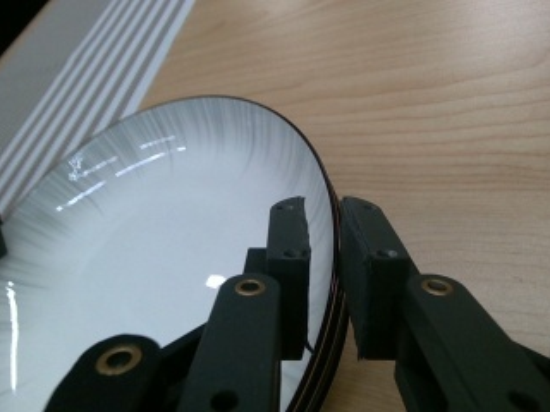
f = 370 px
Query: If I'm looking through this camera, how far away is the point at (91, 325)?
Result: The point at (91, 325) sits about 187 millimetres away.
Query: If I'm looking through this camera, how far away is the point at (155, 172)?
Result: The point at (155, 172) sits about 204 millimetres away.
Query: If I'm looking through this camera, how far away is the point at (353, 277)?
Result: The point at (353, 277) sits about 82 millimetres away.
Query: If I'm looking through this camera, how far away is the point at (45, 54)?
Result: The point at (45, 54) sits about 456 millimetres away.
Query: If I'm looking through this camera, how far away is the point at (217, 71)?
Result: The point at (217, 71) sits about 282 millimetres away.
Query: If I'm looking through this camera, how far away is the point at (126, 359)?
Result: The point at (126, 359) sits about 58 millimetres away.
